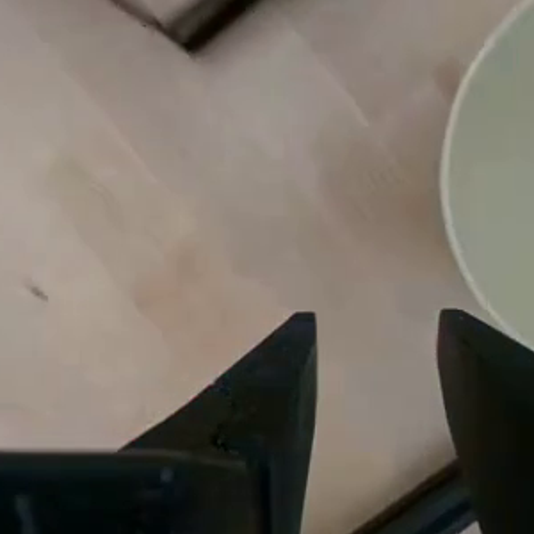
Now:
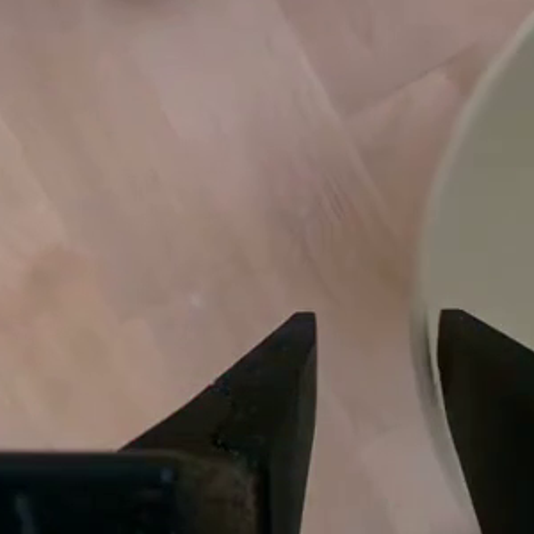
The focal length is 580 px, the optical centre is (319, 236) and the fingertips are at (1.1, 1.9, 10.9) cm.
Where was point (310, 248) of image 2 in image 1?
[366, 212]
